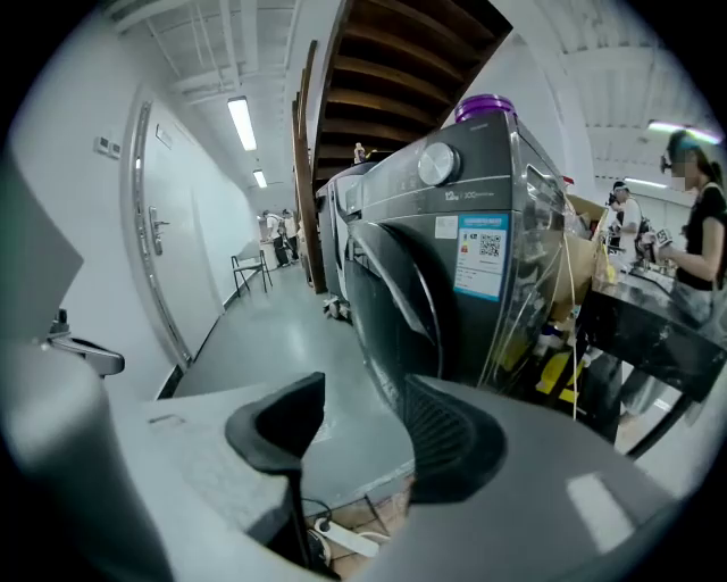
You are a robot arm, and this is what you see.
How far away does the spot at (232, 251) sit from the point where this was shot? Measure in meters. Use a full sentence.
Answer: The spot at (232, 251) is at a depth of 2.32 metres.
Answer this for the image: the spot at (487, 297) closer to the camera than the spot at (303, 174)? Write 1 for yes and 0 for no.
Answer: 1
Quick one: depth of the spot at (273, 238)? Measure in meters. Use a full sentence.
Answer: Seen from the camera, the spot at (273, 238) lies at a depth of 4.05 metres.
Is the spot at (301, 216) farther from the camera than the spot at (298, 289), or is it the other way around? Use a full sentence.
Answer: Of the spot at (301, 216) and the spot at (298, 289), the camera is farther from the spot at (298, 289).
